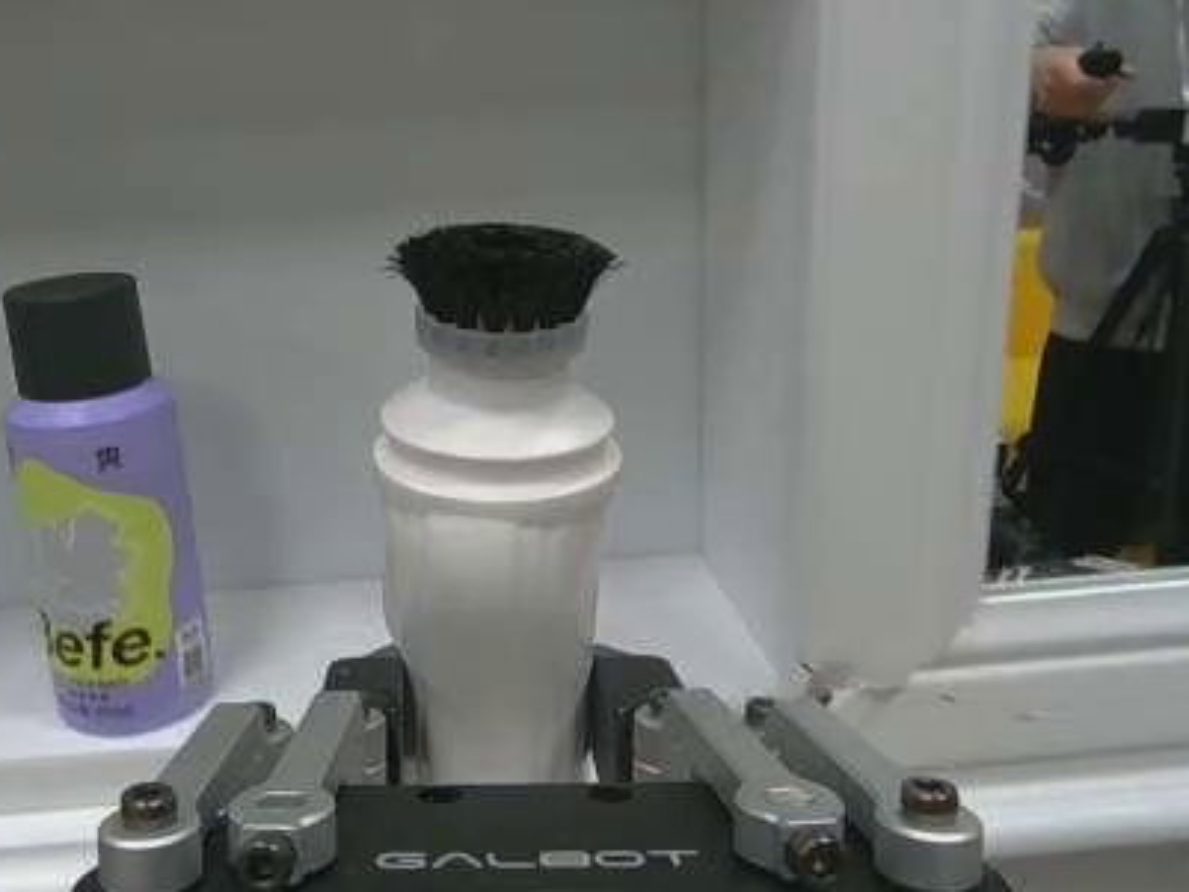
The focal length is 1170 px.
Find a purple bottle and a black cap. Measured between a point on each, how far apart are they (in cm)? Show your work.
Purple bottle: pixel (93, 437), depth ≈ 29.5 cm
Black cap: pixel (81, 348), depth ≈ 29.6 cm
Gap across the image ≈ 2.3 cm
Depth gap = 29.6 - 29.5 = 0.1 cm
Total distance = √(gap across the image² + depth gap²) = √(2.3² + 0.1²) = 2.3 cm
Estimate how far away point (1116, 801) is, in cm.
31.2
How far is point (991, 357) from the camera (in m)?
0.28
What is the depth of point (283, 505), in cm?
39.7
